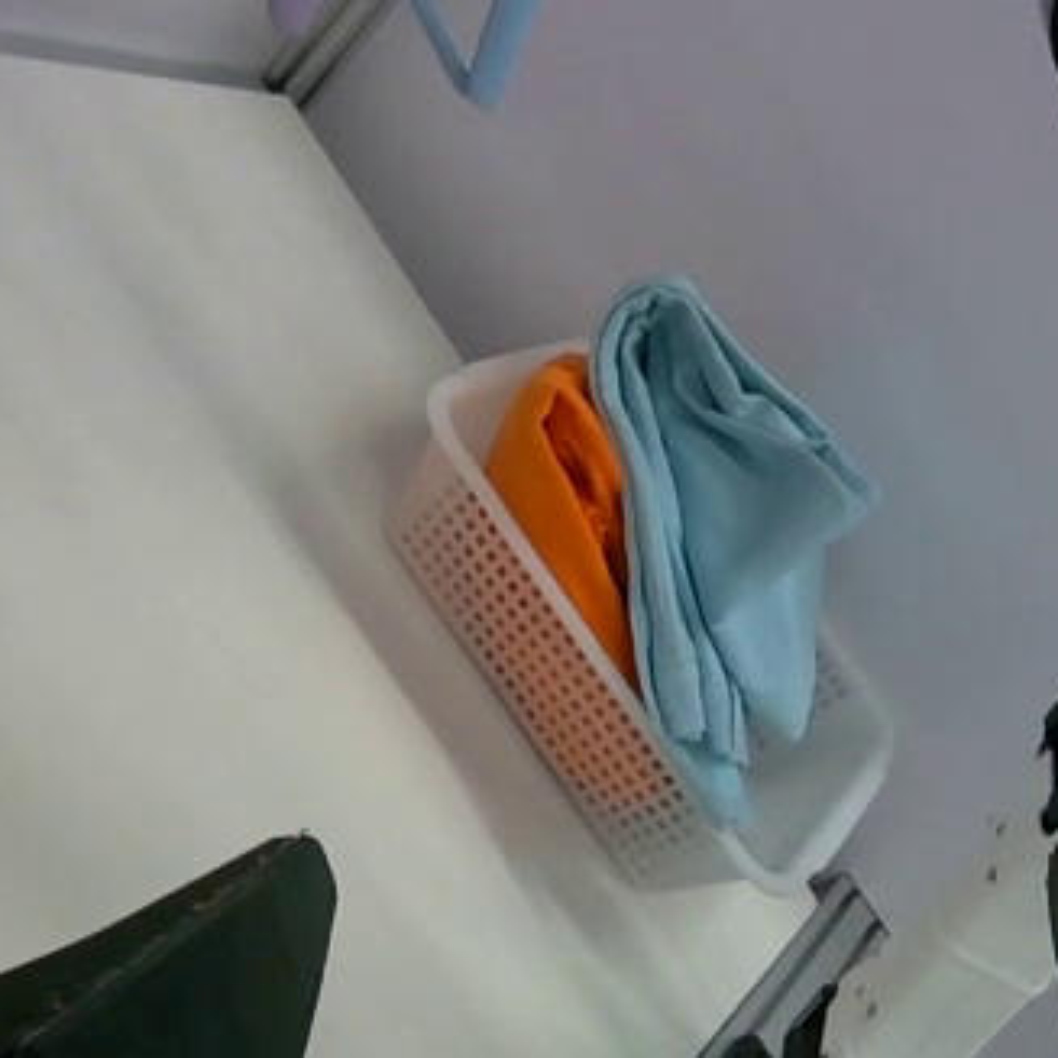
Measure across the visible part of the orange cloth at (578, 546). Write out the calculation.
True size ≈ 16.0 cm
Edges: (524, 384), (619, 670)
Size in pixels = √((619 - 524)² + (670 - 384)²) = 301 px
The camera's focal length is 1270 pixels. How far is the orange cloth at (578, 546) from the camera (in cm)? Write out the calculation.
Distance = focal length · true size / size in pixels = 1270 · 16.0 / 301 = 67.5 cm
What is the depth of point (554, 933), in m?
0.706
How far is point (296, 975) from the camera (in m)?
0.139
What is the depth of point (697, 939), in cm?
79.6
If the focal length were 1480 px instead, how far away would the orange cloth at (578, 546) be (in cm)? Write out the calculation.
Distance = focal length · true size / size in pixels = 1480 · 16.0 / 301 = 78.7 cm
